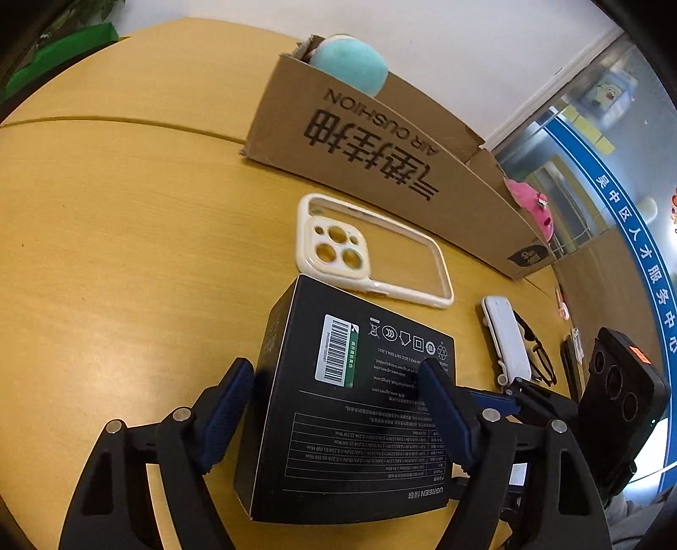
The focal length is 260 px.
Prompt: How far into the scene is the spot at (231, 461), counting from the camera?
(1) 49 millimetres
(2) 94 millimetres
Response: 2

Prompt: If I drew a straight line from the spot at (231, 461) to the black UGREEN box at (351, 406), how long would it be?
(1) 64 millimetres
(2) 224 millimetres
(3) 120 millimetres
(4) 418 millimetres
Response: 1

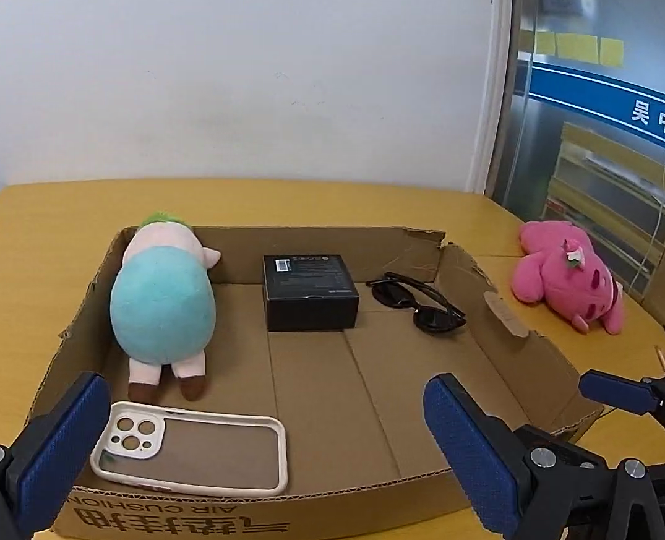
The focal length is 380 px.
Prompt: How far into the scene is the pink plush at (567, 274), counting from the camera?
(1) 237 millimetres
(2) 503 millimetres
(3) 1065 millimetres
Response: 2

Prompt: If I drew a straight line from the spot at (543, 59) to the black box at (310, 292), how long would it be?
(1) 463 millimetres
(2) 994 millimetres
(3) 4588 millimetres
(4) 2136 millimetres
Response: 2

